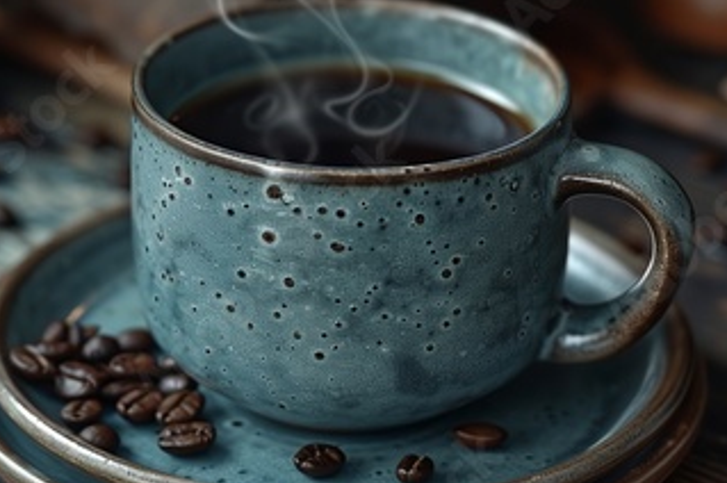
does the black coffee sit closer to the lens than the rim of mug at (354, 172) does
a: Yes b: No
b: No
distance from camera to the coffee mug handle?
a: 50.4 cm b: 27.4 cm
a: 50.4 cm
How far off is the blue ceramic mug at (379, 233) from whoever took this picture?
a: 12.7 cm b: 48.1 cm c: 93.7 cm d: 24.7 cm
b: 48.1 cm
